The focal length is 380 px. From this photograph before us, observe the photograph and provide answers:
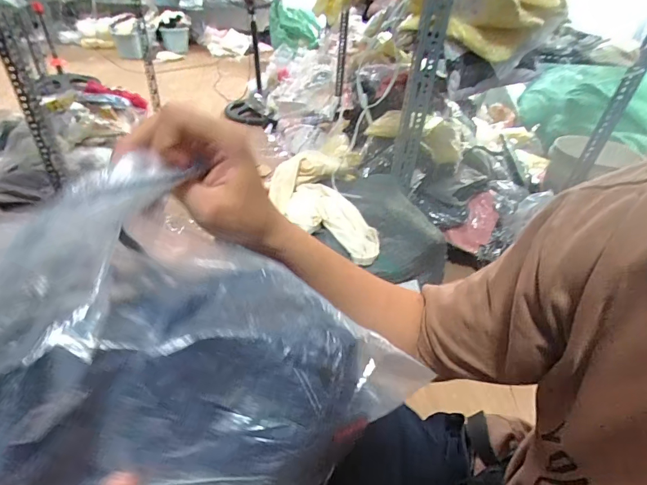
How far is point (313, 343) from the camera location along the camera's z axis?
0.23 metres

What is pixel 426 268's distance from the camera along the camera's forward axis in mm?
993

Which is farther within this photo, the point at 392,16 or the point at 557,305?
the point at 392,16

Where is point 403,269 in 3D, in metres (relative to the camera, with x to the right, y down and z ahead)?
(0.204, 0.068, 0.962)

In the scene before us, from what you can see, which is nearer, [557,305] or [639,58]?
[557,305]

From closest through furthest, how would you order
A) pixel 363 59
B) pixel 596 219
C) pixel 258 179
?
pixel 596 219
pixel 258 179
pixel 363 59

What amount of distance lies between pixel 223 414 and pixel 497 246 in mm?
1285

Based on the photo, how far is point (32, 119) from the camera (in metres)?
1.12

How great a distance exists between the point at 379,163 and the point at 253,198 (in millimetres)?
1169

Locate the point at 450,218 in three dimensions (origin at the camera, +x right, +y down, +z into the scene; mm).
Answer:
(427, -82, 1266)

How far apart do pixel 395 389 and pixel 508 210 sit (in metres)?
1.23

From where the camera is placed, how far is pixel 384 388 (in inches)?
9.31

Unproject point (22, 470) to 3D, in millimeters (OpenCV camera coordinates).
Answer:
(-152, 115, 189)

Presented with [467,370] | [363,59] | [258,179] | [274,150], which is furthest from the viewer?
[363,59]

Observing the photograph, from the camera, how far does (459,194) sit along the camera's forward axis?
1284 mm

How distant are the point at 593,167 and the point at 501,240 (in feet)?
1.31

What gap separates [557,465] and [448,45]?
2.983 ft

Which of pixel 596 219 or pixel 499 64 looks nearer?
pixel 596 219

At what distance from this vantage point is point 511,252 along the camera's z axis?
0.981ft

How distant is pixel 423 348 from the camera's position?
0.39 metres

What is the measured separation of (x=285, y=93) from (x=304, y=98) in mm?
155

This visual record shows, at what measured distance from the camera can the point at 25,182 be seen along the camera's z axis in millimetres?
1301

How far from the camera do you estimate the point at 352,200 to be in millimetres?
1047
